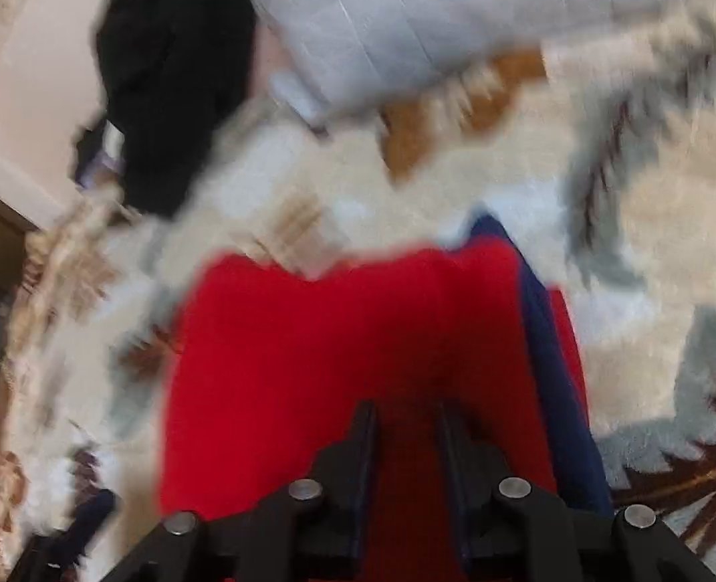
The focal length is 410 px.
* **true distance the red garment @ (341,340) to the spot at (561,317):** 0.09 meters
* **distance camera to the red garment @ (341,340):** 0.15 meters
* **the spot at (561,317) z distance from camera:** 0.15 meters
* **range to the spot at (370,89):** 0.25 meters
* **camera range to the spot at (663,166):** 0.15 meters
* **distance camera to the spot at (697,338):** 0.12 meters
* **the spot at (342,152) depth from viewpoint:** 0.28 meters
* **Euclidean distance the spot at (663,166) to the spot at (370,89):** 0.19 meters
